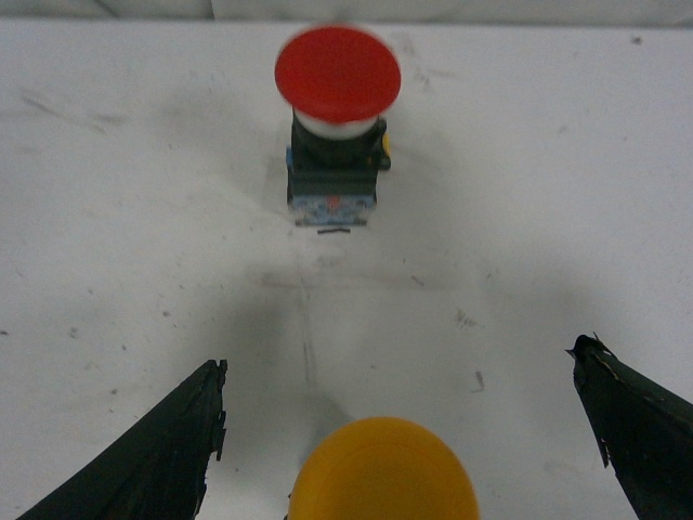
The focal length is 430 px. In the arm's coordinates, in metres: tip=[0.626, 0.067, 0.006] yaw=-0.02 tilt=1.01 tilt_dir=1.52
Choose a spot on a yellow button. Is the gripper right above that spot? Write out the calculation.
Yellow button: pixel (384, 469)
Spot straight below the gripper: (355, 412)
Error right in the image: about -0.001 m
Error up in the image: about -0.023 m
Image right, in the arm's axes = (cos(yaw), sin(yaw)) = (cos(-0.02), sin(-0.02)) = (1.000, -0.020)
Image up, in the arm's axes = (-sin(yaw), cos(yaw)) = (0.020, 1.000)
Move = error right * image right + error up * image up = -0.001 * (1.000, -0.020) + (-0.023) * (0.020, 1.000) = (-0.001, -0.023) m
Target = tip + move = (0.626, 0.067) + (-0.001, -0.023) = (0.625, 0.044) m
Length of the move = sqrt((-0.001)^2 + (-0.023)^2) = 0.023 m
Lined up (within 0.02 m)? 0.023 >= 0.02, so no
